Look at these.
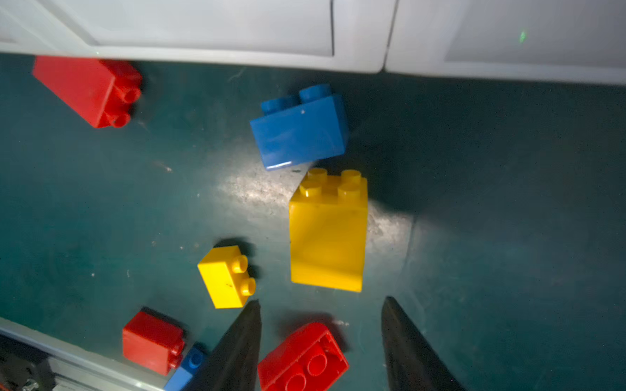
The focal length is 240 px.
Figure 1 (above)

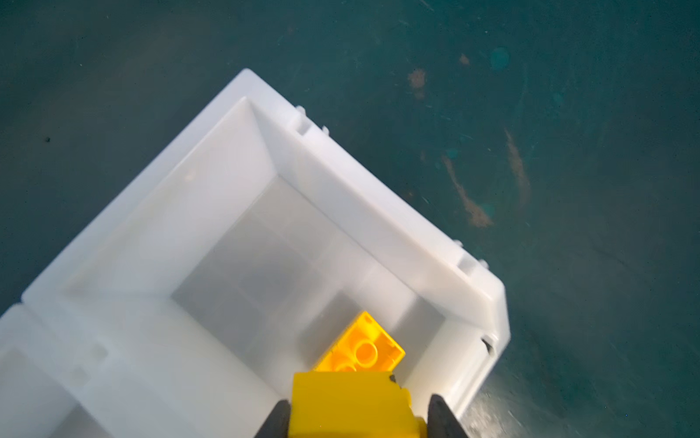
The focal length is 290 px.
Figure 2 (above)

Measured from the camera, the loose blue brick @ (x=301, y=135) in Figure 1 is 9 cm away.
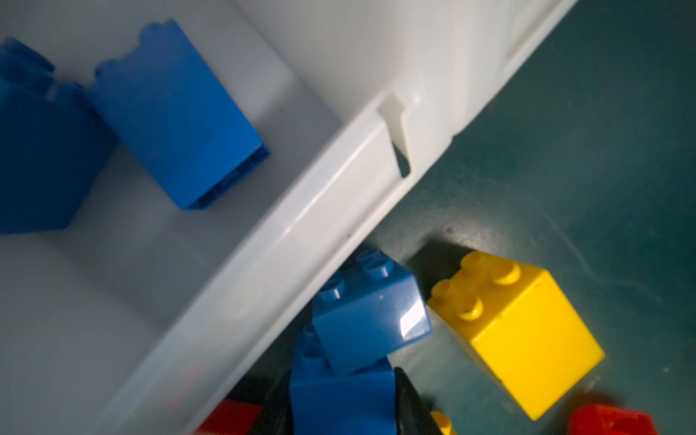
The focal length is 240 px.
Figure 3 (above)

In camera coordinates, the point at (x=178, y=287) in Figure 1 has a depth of 18 cm.
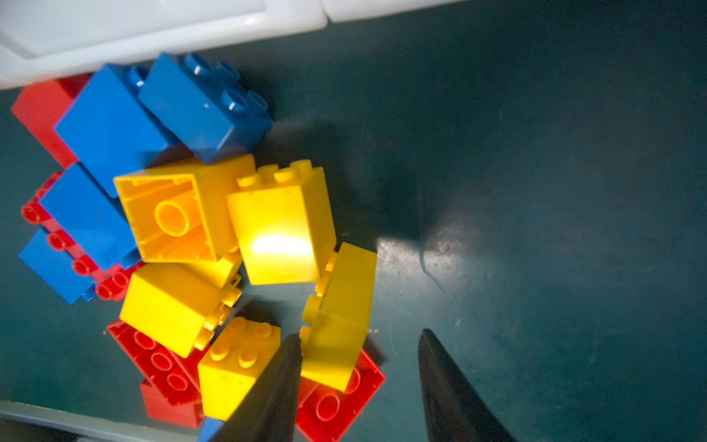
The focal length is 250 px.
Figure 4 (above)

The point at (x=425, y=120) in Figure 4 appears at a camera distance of 11 cm.
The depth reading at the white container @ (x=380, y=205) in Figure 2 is 12 cm.
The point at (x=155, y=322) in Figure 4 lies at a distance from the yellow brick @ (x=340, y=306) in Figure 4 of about 10 cm.
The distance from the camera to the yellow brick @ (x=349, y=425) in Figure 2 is 8 cm.
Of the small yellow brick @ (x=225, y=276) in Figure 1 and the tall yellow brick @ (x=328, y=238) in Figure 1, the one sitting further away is the small yellow brick.
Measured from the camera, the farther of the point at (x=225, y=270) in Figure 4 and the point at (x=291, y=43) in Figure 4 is the point at (x=225, y=270) in Figure 4.
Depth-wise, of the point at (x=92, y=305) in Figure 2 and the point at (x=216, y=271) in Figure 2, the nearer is the point at (x=92, y=305) in Figure 2.
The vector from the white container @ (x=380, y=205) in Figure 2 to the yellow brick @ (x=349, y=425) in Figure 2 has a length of 7 cm.
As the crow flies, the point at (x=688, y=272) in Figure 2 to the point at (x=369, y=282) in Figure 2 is 23 cm.
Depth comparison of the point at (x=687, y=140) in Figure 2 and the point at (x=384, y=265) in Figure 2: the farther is the point at (x=687, y=140) in Figure 2.
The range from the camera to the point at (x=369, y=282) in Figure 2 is 19 cm.
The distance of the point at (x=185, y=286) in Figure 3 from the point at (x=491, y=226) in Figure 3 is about 13 cm.
